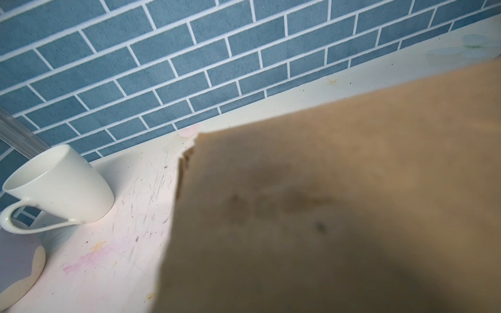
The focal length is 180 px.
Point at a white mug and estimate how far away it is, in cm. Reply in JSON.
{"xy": [56, 184], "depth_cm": 23.0}
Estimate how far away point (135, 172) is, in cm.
35.9
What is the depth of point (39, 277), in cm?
24.4
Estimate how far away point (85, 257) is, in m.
0.250
